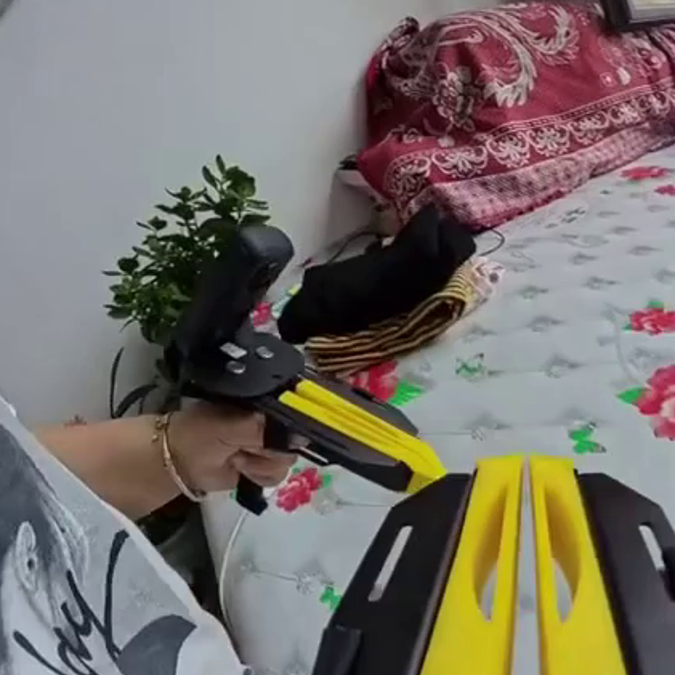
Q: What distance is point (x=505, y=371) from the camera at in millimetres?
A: 458
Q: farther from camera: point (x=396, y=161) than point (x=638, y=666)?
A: yes
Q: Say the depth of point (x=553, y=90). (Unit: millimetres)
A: 904
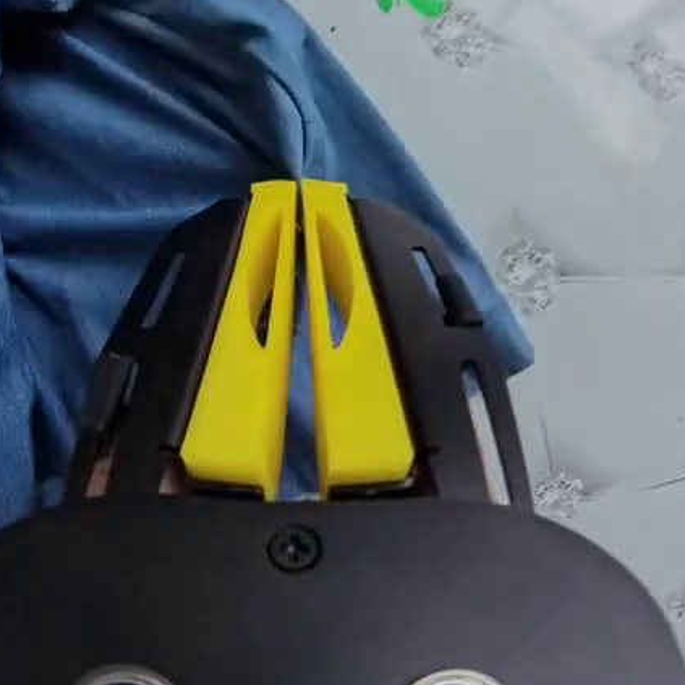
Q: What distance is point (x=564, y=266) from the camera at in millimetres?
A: 171
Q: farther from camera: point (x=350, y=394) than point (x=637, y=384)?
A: no
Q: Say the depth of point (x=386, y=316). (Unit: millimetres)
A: 83
